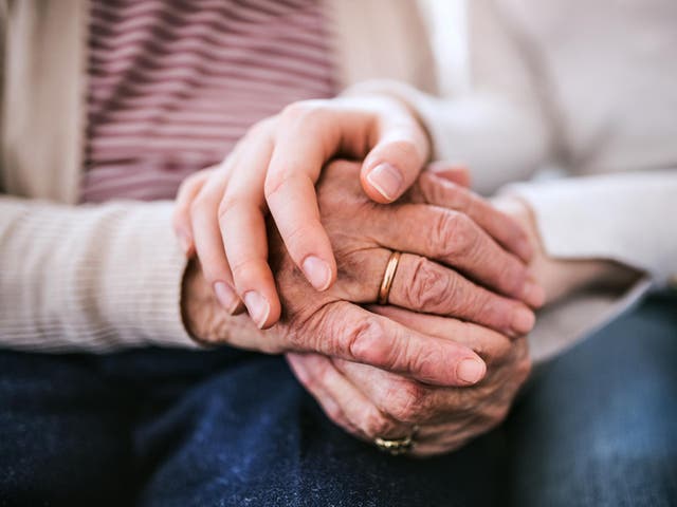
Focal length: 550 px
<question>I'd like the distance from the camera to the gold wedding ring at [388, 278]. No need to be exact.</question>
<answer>Approximately 21 centimeters.</answer>
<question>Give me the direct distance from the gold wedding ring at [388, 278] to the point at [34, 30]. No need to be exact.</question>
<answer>Approximately 25 centimeters.</answer>
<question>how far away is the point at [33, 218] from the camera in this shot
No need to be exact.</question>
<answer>Approximately 26 centimeters.</answer>
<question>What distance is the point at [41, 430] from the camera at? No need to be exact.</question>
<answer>Approximately 22 centimeters.</answer>
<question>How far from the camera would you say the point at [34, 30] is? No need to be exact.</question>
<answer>Approximately 30 centimeters.</answer>
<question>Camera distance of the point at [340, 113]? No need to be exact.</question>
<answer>Approximately 24 centimeters.</answer>
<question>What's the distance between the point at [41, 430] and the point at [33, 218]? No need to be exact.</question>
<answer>Approximately 10 centimeters.</answer>
